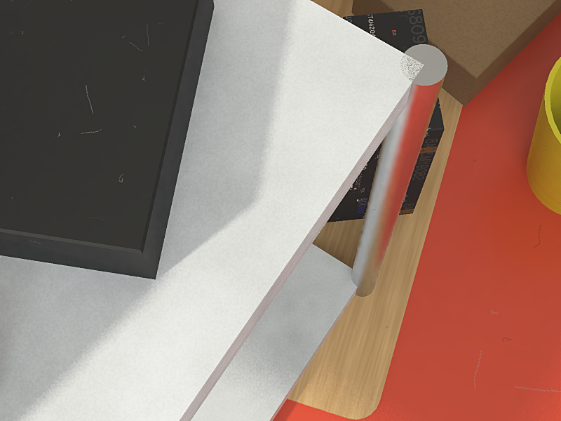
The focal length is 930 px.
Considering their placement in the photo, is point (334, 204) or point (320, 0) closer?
point (334, 204)

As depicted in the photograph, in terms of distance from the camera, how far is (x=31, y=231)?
25.5cm

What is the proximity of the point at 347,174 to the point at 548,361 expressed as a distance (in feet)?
1.003

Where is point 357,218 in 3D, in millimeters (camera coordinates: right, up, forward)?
(48, -5, 570)

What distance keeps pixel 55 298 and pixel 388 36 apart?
0.848 ft

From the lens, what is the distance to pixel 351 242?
0.567m

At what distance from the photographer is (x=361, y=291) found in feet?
1.786

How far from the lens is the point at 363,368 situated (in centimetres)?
54.1

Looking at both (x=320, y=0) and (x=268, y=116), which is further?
(x=320, y=0)

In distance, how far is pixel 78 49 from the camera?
0.274 m

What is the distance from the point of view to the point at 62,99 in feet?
0.880

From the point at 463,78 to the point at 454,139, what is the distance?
0.138 feet

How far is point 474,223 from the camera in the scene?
0.573 meters

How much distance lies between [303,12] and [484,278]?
0.975 ft

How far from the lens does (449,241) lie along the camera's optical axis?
0.570m

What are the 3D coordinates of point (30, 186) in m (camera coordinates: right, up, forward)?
(-0.070, 0.007, 0.259)

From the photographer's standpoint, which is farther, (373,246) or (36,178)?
(373,246)

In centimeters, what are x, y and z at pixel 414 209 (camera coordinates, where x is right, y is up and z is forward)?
(8.2, 0.1, 56.5)

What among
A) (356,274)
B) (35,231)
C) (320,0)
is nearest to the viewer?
(35,231)

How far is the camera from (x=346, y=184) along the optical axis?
0.296 meters

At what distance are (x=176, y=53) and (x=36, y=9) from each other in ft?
0.149

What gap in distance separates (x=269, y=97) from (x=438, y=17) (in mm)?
305

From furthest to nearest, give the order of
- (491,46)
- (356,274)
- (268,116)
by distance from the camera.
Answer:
(491,46) > (356,274) > (268,116)
